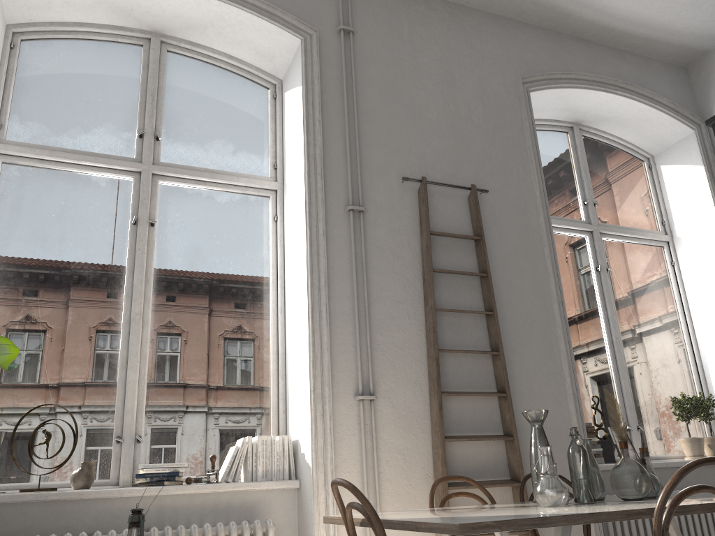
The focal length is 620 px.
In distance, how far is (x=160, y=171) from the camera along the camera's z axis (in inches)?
156

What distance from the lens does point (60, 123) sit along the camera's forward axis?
12.6 feet

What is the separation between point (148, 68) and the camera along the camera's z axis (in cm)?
419

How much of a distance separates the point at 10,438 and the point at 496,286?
2.97m

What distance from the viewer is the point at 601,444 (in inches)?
173

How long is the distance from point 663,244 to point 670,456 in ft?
6.17

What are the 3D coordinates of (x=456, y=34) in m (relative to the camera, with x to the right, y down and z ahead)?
(0.76, -1.83, 4.74)

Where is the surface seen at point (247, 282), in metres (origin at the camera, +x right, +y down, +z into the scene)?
(-0.71, 0.06, 3.98)

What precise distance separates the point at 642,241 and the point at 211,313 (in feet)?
12.7

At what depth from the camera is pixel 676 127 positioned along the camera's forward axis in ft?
18.2

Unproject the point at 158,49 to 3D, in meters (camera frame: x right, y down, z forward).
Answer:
(-1.36, -1.53, 4.24)

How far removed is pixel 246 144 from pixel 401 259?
54.6 inches

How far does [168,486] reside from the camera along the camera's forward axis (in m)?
3.15

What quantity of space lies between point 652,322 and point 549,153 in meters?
1.69

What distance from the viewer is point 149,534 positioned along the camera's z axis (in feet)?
9.77

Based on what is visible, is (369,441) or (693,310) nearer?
(369,441)

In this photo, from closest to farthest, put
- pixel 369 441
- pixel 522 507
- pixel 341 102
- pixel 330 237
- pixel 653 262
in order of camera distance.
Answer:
pixel 522 507 < pixel 369 441 < pixel 330 237 < pixel 341 102 < pixel 653 262

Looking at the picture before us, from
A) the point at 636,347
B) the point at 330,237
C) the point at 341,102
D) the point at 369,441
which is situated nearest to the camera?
the point at 369,441

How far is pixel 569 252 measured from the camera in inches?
203

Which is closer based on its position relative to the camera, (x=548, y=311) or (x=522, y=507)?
(x=522, y=507)

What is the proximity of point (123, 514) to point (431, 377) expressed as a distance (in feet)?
5.87

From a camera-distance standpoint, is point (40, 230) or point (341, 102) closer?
point (40, 230)

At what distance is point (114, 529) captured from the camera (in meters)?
3.05
